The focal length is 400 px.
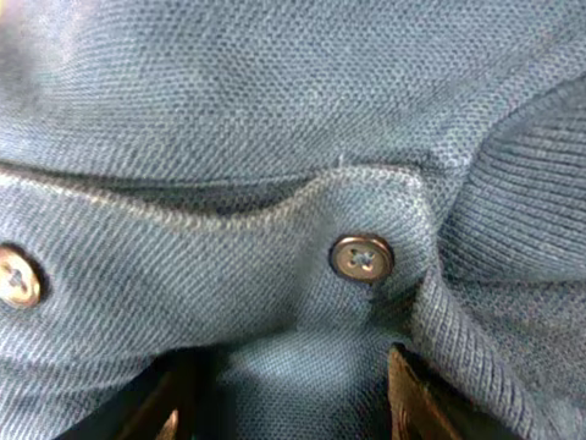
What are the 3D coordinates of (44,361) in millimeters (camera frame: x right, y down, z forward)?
(-48, 27, 77)

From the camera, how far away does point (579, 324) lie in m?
0.087

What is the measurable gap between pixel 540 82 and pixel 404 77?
2.7 cm

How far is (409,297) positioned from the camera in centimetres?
8.4

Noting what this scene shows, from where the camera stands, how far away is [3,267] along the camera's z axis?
0.075 m

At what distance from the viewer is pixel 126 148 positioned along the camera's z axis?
74mm

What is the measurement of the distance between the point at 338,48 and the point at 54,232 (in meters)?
0.062

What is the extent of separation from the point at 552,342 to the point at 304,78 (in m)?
0.078

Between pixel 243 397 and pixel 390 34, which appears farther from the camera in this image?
pixel 243 397

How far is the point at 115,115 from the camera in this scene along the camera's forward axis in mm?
74

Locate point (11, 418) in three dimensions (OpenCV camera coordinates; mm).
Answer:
(-57, 40, 79)

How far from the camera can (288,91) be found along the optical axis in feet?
0.235

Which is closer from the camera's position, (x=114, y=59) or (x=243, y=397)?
(x=114, y=59)

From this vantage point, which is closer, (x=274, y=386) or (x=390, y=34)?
(x=390, y=34)

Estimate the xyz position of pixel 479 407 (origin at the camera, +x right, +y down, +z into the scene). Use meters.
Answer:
(0.030, 0.030, 0.063)

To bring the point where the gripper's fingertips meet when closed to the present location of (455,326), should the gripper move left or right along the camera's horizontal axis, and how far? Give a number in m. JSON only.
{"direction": "right", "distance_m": 0.031}

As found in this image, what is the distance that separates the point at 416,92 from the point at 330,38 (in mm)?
19

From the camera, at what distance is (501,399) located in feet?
0.211

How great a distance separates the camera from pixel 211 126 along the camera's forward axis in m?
0.073

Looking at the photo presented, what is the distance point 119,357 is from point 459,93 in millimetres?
83

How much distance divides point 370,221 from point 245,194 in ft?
0.082

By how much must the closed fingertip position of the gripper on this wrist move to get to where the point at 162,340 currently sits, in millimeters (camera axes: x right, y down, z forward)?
(-26, -9, -15)

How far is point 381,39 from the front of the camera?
0.230 feet

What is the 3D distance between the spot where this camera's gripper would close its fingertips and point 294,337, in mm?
7
